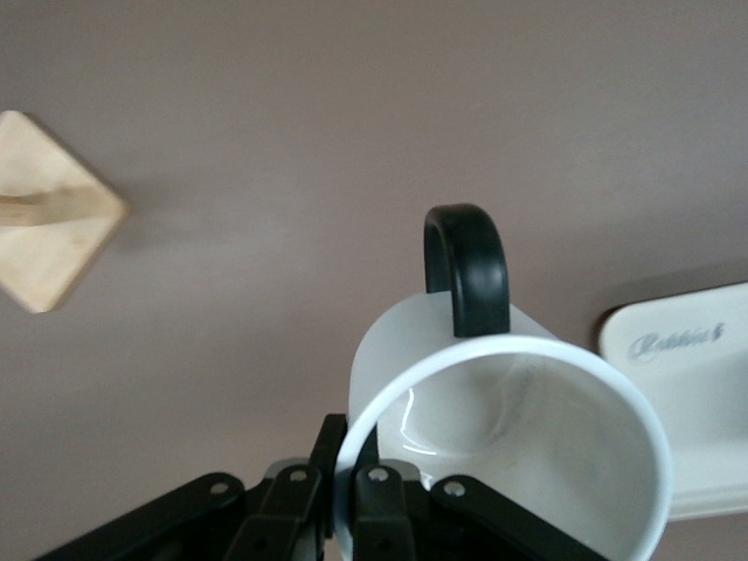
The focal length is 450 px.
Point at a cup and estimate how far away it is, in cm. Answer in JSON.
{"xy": [469, 390], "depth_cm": 20.0}
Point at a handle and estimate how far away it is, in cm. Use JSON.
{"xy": [463, 251], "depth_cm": 12.6}
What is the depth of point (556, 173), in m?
0.434
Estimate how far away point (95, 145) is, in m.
0.477
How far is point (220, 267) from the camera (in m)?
0.477
